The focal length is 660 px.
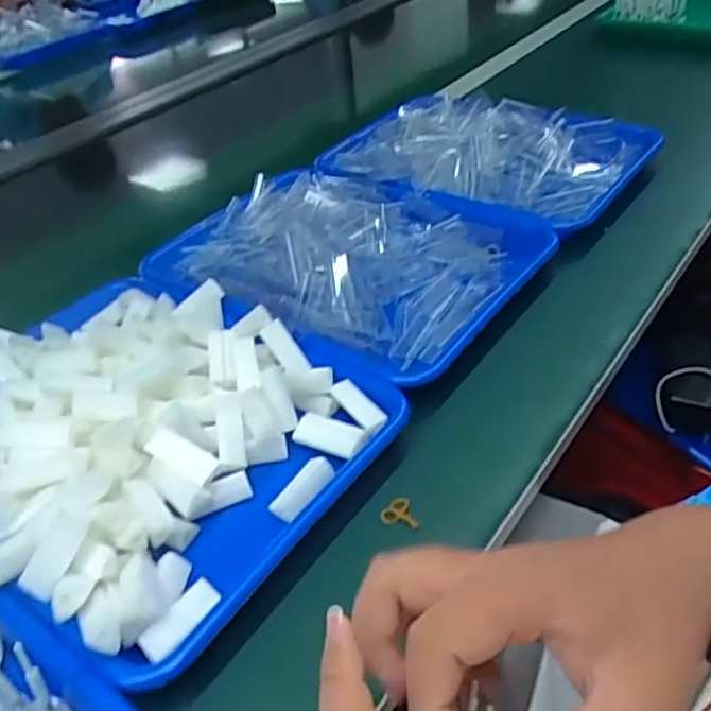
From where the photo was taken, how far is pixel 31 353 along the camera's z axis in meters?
0.502

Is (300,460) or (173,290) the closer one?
(300,460)

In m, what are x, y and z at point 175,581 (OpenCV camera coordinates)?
(-0.102, 0.128, 0.377)

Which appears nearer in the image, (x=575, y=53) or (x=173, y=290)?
(x=173, y=290)

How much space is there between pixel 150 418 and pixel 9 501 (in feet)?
0.322

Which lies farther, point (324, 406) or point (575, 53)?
point (575, 53)

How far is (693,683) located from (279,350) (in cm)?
33.3

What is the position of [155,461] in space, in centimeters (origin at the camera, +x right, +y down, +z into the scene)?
(-12.5, 6.6, 41.6)

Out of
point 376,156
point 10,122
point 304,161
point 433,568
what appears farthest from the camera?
point 304,161

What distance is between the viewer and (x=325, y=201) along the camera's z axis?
0.663m

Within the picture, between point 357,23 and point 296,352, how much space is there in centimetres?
110.8

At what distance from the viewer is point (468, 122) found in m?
0.731

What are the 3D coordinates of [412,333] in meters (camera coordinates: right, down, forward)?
(0.045, -0.017, 0.525)

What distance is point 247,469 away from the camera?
43.7 centimetres

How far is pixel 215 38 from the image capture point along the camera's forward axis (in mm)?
1756

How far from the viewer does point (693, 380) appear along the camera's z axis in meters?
0.769

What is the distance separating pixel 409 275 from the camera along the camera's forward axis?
0.581m

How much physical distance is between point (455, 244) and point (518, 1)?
1.936 metres

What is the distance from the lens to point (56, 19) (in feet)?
4.321

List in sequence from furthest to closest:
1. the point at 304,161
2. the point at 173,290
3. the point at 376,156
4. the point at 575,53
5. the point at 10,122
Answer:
1. the point at 304,161
2. the point at 10,122
3. the point at 575,53
4. the point at 376,156
5. the point at 173,290

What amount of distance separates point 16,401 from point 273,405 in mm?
175

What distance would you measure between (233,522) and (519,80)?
84.9 centimetres

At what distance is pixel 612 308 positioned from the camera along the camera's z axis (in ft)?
2.246
